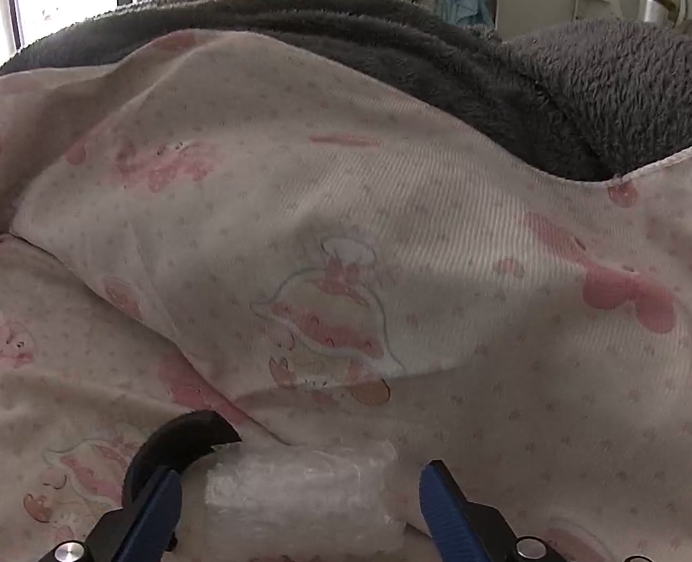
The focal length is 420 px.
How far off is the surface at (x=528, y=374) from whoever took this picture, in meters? 0.112 meters
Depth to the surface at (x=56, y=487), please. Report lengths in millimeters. 114 millimeters
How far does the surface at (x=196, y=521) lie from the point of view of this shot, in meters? 0.119 meters
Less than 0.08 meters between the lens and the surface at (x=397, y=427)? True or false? false
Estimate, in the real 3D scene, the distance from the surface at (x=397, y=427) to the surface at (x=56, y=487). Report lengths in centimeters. 13.1 centimeters
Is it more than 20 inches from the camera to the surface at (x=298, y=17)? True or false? false
